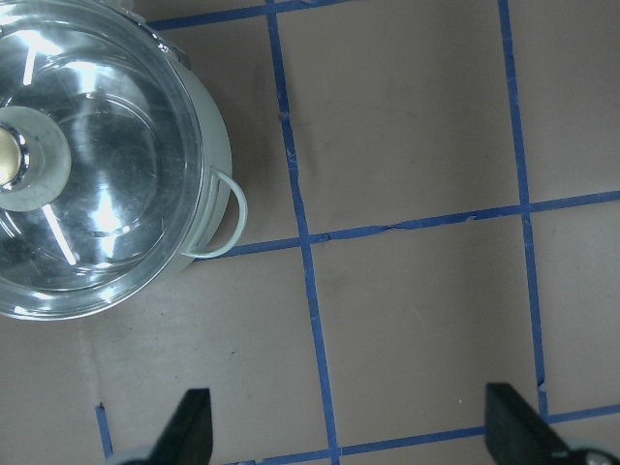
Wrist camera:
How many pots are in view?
There is one pot in view.
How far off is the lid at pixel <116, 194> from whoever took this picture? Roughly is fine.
423 mm.
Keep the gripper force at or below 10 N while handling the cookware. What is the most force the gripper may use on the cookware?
The gripper may use at most 10 N.
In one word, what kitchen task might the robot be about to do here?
Uncovering
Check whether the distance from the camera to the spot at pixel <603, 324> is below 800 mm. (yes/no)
Yes.
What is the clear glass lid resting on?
On a light-coloured pot
